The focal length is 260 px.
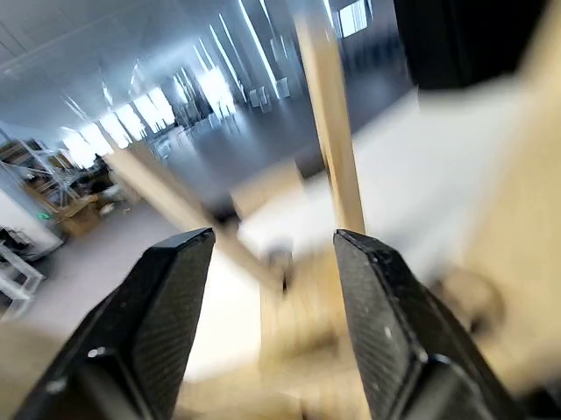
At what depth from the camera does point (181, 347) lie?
0.071 m

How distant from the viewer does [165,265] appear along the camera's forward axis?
0.067 metres

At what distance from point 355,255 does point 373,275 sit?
0.51 inches

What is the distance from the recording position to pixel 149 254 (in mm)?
71

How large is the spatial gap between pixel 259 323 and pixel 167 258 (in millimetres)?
245

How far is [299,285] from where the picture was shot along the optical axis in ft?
1.008

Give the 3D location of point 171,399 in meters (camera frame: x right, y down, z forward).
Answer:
(-0.028, 0.043, 0.066)

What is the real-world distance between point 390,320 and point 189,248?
0.184ft

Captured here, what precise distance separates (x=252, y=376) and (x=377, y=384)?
0.215 meters

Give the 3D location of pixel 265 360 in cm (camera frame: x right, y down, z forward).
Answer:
(-1.6, 13.0, 25.3)

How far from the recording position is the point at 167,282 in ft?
0.210

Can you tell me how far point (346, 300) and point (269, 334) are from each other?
209 mm

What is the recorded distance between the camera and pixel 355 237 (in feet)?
0.273

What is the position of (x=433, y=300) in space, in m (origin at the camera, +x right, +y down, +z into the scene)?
(0.038, 0.019, 0.067)

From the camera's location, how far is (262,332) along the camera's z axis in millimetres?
281

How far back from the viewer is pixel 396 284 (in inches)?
2.42

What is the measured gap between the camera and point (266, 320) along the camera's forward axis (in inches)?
11.44
